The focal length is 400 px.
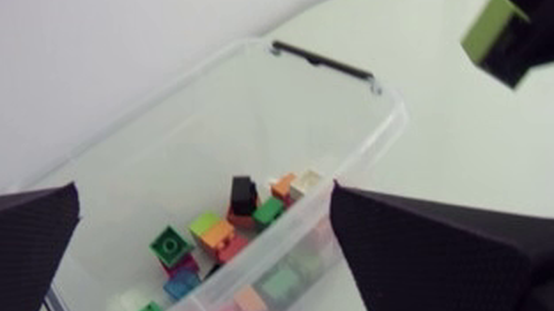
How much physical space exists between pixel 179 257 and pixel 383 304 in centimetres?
31.6

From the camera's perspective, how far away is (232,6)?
686mm

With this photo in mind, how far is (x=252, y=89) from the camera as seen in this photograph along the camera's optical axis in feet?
1.35

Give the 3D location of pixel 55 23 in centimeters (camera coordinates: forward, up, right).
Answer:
(46.1, 17.4, -29.7)

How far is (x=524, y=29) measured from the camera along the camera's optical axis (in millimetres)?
141

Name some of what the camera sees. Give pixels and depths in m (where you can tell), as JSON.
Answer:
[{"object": "green brick", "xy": [496, 27], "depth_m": 0.145}, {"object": "container", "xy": [363, 122]}]

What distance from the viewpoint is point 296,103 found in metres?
0.39

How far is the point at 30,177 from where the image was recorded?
0.53m

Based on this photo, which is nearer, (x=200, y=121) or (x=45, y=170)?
(x=200, y=121)

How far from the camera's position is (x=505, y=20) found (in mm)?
141

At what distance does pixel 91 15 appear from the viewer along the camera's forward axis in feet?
1.63

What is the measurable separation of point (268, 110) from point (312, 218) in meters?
0.20

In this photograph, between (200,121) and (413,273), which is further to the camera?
(200,121)

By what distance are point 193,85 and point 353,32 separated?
0.45m

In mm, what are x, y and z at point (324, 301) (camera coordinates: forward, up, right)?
(373, -143, 50)

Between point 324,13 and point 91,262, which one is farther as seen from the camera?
point 324,13

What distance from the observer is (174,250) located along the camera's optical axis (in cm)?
37.9

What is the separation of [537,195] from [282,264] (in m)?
0.34
